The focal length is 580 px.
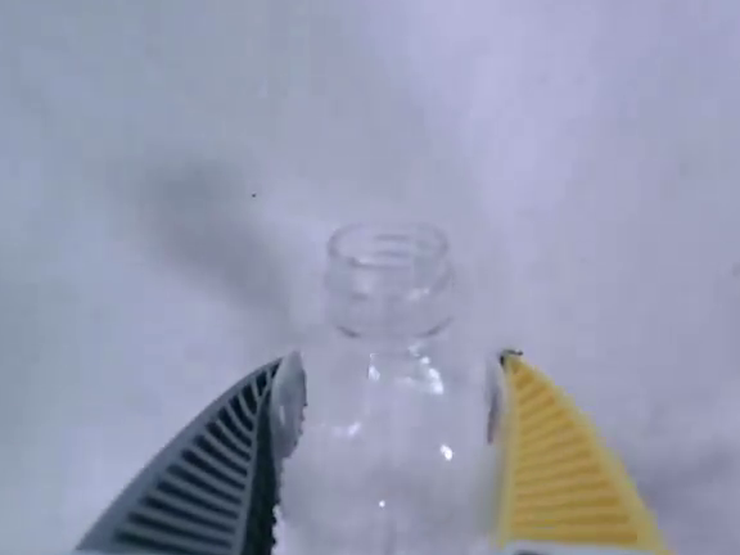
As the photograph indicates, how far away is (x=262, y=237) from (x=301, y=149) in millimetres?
21

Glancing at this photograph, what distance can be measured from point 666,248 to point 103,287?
128 mm

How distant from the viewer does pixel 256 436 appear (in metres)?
0.100

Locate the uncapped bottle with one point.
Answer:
[384,423]

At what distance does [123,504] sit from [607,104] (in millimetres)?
117

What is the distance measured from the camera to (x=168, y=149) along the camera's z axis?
0.122 meters

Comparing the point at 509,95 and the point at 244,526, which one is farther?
the point at 509,95

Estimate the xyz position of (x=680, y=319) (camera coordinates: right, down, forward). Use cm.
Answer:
(7.4, 1.0, 13.9)

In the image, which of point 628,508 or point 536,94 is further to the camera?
point 536,94

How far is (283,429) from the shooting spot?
0.362 ft

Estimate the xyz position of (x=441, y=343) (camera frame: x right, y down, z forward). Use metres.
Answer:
(0.016, 0.015, 0.134)

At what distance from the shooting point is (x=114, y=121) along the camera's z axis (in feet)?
0.394

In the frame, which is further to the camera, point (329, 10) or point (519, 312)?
point (519, 312)

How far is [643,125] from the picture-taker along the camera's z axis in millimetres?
126

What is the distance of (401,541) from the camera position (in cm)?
14.5

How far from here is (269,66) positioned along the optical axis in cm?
11.8

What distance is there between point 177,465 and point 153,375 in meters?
0.050

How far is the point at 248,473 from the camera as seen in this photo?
9.3cm
